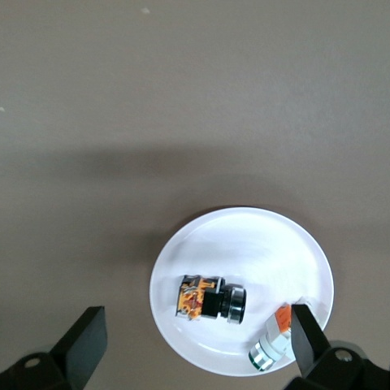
- the plate near (240,245) depth along approach from the fingertips: 15.9 centimeters.
- lateral correction for the plate near (240,245): Right.
- sideways move to the switch near (209,297): 0.4 centimeters right.
- forward fingertip travel left to the switch near (209,297): 13.6 centimeters.
